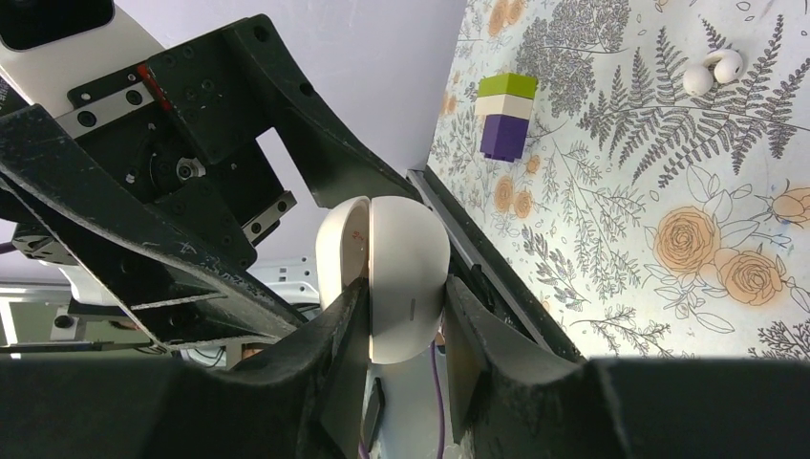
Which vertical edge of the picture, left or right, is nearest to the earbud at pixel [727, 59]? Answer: Right.
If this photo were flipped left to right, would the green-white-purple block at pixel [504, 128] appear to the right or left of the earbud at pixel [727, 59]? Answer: Right.
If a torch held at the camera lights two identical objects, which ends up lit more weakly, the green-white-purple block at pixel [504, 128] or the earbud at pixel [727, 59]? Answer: The green-white-purple block.
